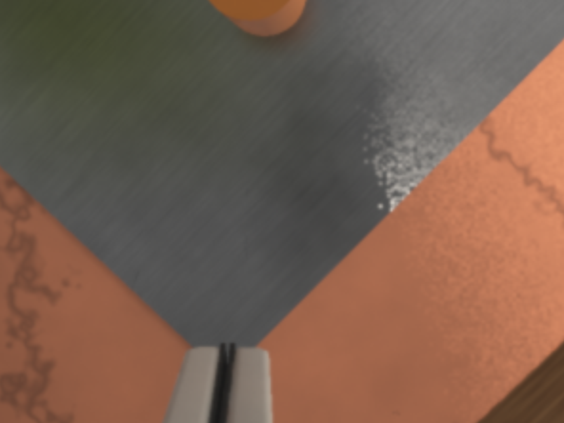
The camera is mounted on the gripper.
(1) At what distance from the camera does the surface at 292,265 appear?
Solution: 0.321m.
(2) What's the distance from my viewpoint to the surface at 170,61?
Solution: 0.311m.
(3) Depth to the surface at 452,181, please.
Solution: 0.311m.
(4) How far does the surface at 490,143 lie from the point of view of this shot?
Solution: 0.307m.
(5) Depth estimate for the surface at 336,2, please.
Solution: 0.301m.
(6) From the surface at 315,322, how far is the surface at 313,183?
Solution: 0.066m.
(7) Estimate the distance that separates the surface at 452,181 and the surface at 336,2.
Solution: 0.097m.
